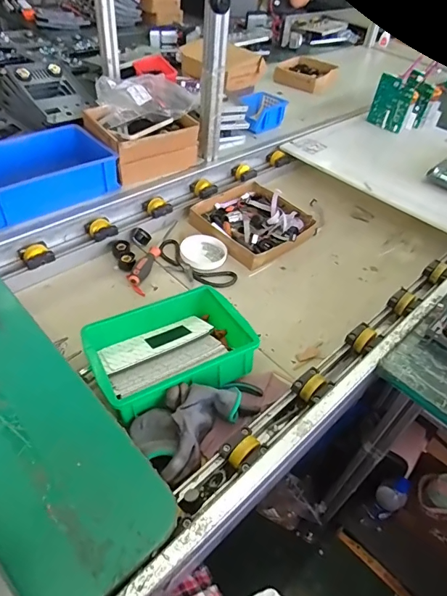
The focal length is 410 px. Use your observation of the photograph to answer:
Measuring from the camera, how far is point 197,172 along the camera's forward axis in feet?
3.378

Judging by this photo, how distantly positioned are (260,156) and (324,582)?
1.175 meters

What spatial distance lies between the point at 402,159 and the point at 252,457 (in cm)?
101.7

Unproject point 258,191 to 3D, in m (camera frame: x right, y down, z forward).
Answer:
(0.093, -0.282, 1.076)

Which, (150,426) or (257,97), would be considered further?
(257,97)

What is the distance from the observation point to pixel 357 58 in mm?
2010

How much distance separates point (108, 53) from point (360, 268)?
0.931m

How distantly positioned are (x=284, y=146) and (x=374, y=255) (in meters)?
0.435

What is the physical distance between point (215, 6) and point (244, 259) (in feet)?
1.604

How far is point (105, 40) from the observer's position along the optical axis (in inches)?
44.79

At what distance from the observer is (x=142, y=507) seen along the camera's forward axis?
18.33 inches

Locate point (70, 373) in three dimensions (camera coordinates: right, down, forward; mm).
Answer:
(-216, 107, 575)

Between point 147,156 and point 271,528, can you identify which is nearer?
point 147,156

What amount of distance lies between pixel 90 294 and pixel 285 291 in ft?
1.309

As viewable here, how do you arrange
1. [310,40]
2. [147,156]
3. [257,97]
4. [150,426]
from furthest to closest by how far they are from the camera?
[310,40] → [257,97] → [147,156] → [150,426]

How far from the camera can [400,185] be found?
109.4cm

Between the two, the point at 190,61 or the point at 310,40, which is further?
the point at 310,40

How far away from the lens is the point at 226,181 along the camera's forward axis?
108.1cm

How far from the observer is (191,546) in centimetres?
44.0

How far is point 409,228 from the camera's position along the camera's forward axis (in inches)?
40.01

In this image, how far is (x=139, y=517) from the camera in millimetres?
456

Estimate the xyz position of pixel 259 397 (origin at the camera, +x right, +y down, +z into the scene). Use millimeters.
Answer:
(58, 160, 653)

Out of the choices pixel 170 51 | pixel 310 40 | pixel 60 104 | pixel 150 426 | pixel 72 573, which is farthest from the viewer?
pixel 310 40
